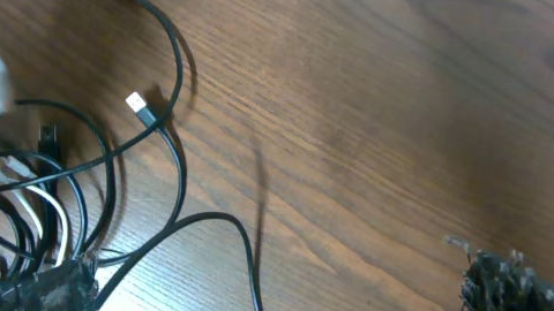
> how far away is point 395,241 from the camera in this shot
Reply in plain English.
I'd estimate 308 mm.
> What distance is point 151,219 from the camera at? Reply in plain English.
Somewhere near 295 mm.
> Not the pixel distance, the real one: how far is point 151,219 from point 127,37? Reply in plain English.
I'd say 154 mm.
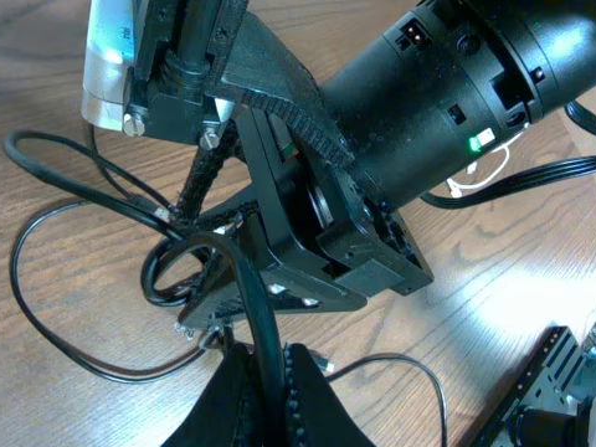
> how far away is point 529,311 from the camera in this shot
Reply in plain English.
I'd estimate 644 mm.
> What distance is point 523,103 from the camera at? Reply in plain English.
Somewhere near 128 mm.
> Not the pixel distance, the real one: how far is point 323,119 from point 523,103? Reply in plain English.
I'd say 61 mm.
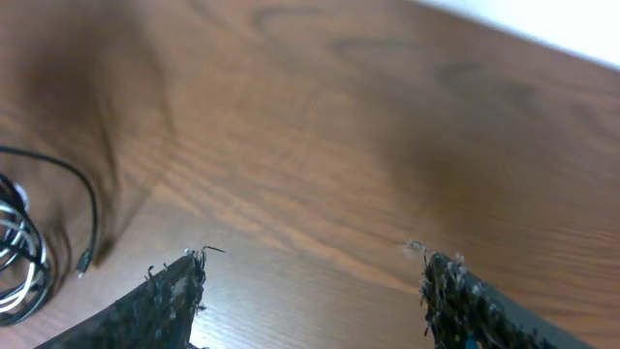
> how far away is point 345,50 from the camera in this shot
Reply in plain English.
I'd estimate 385 mm.
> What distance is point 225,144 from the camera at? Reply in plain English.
Somewhere near 357 mm.
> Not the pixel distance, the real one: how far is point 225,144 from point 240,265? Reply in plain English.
I'd say 133 mm.
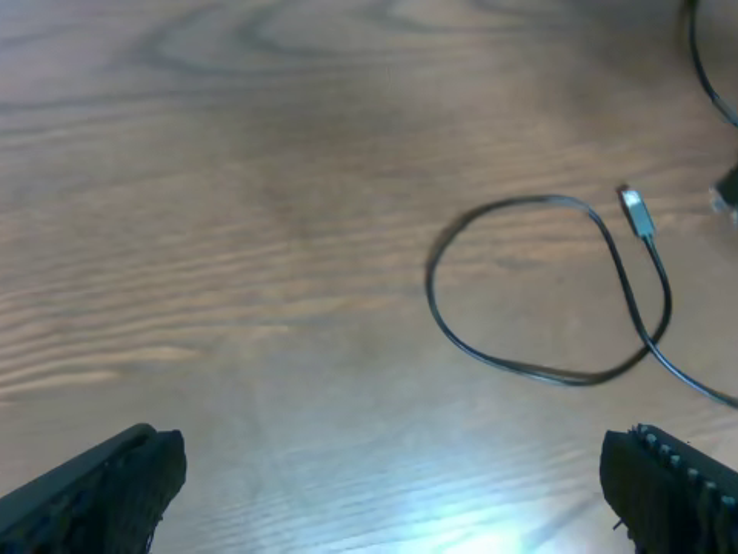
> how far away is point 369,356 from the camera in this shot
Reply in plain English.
I'd estimate 387 mm.
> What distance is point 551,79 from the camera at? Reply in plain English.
Somewhere near 431 mm.
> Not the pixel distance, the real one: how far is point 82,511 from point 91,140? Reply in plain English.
I'd say 404 mm.
